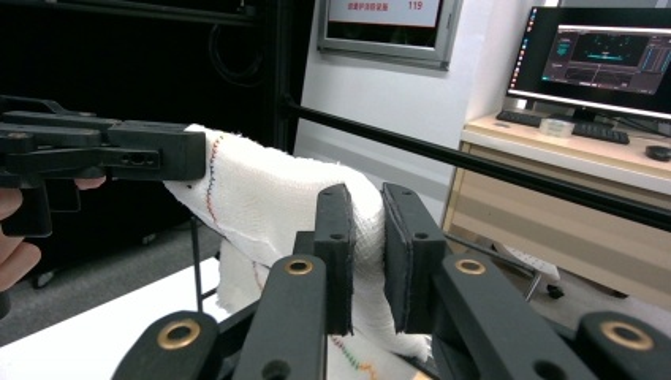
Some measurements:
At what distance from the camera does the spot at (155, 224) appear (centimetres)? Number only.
162.4

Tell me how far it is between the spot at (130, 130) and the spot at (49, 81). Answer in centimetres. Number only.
117.2

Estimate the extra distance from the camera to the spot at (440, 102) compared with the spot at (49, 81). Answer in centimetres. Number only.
28.3

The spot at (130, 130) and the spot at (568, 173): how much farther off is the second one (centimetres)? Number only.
93.1

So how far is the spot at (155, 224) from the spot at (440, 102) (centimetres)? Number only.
138.0

